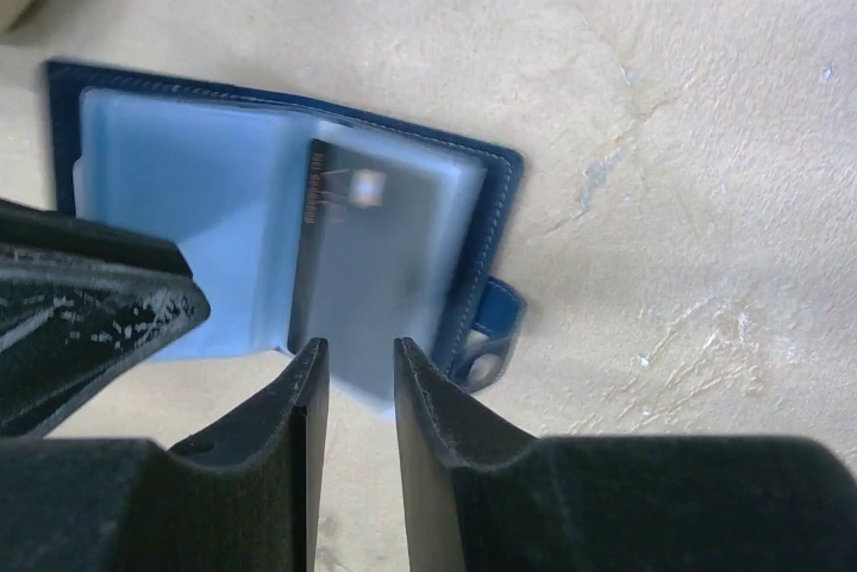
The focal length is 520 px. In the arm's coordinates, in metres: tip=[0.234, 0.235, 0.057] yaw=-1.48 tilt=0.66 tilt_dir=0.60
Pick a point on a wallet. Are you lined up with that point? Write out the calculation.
Wallet: pixel (329, 207)
Where the gripper would land if lowered vertically: (394, 309)
Offset right in the image ~ -0.025 m
Offset up in the image ~ 0.033 m
Image right, in the arm's axes = (cos(yaw), sin(yaw)) = (cos(-1.48), sin(-1.48)) = (0.091, -0.996)
Image up, in the arm's axes = (-sin(yaw), cos(yaw)) = (0.996, 0.091)
Move = offset right * image right + offset up * image up = -0.025 * (0.091, -0.996) + 0.033 * (0.996, 0.091) = (0.031, 0.028) m
Target = tip + move = (0.234, 0.235) + (0.031, 0.028) = (0.265, 0.263) m
Distance to move = sqrt(0.031**2 + 0.028**2) = 0.042 m
Lined up (within 0.02 m)? 0.042 >= 0.02, so no
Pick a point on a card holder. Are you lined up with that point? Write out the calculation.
Card holder: pixel (480, 310)
Where the gripper would land if lowered vertically: (394, 309)
Offset right in the image ~ 0.027 m
Offset up in the image ~ -0.001 m
Image right, in the arm's axes = (cos(yaw), sin(yaw)) = (cos(-1.48), sin(-1.48)) = (0.091, -0.996)
Image up, in the arm's axes = (-sin(yaw), cos(yaw)) = (0.996, 0.091)
Move = offset right * image right + offset up * image up = 0.027 * (0.091, -0.996) + (-0.001) * (0.996, 0.091) = (0.001, -0.027) m
Target = tip + move = (0.234, 0.235) + (0.001, -0.027) = (0.235, 0.208) m
Distance to move = sqrt(0.001**2 + (-0.027)**2) = 0.027 m
Lined up (within 0.02 m)? 0.027 >= 0.02, so no
